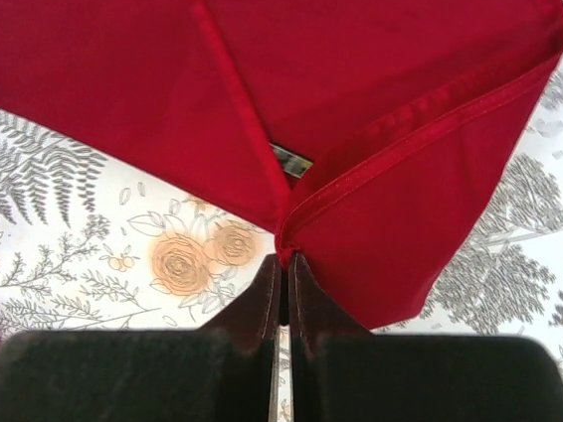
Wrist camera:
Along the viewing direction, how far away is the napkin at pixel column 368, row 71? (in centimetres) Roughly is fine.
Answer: 20 cm
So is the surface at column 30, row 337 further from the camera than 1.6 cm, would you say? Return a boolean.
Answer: true
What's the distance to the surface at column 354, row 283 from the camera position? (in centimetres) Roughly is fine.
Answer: 22 cm
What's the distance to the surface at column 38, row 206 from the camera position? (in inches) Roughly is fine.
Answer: 11 in
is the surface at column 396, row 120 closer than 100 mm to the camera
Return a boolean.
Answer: false
